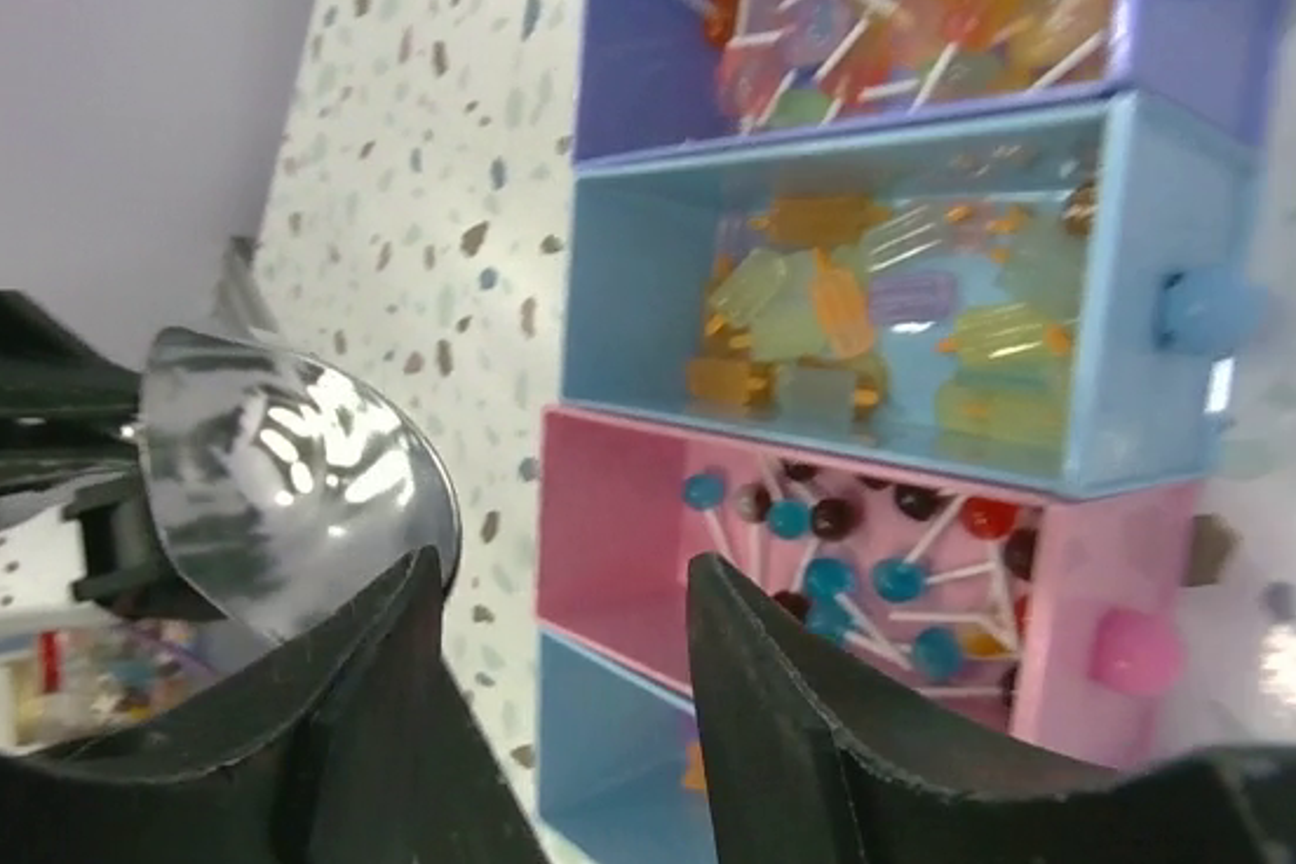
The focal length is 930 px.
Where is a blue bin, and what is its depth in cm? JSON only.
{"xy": [1161, 318], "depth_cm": 18.9}
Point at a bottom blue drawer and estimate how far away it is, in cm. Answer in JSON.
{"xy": [613, 733], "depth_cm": 33.7}
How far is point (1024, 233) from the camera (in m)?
0.246
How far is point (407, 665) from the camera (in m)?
0.116
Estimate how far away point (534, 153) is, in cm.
43.0
